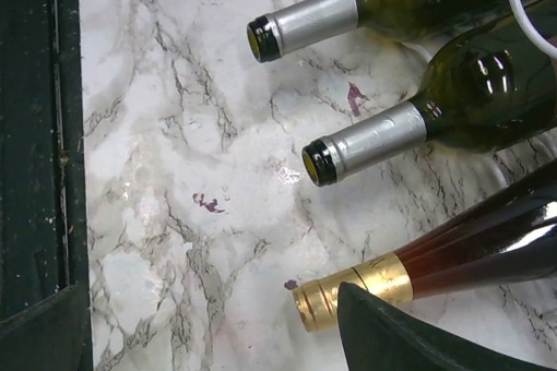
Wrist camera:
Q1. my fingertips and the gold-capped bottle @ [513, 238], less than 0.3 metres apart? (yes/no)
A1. Yes.

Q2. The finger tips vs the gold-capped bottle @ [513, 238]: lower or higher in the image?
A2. Lower.

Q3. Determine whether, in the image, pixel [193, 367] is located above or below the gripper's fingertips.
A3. Below.

